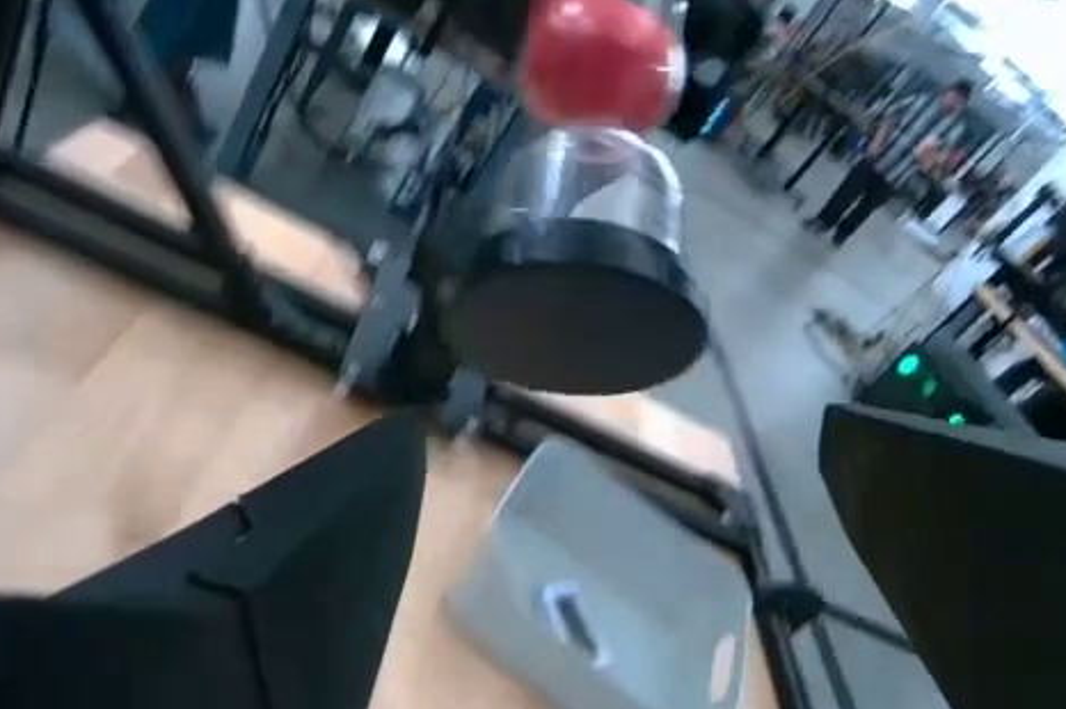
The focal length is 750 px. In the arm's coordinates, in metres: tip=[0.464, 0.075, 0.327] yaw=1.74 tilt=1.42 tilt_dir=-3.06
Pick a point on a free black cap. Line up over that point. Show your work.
Free black cap: at (577, 316)
Where the gripper would land: below the image
Offset right in the image: about -0.010 m
Offset up in the image: about 0.023 m
Image right, in the arm's axes = (cos(yaw), sin(yaw)) = (cos(1.74), sin(1.74)) = (-0.168, 0.986)
Image up, in the arm's axes = (-sin(yaw), cos(yaw)) = (-0.986, -0.168)
Move = offset right * image right + offset up * image up = -0.010 * (-0.168, 0.986) + 0.023 * (-0.986, -0.168) = (-0.021, -0.014) m
Goal = tip + move = (0.464, 0.075) + (-0.021, -0.014) = (0.443, 0.061) m
Length of the move = sqrt((-0.021)^2 + (-0.014)^2) = 0.025 m
Already lined up (within 0.02 m)? 0.025 >= 0.02, so no
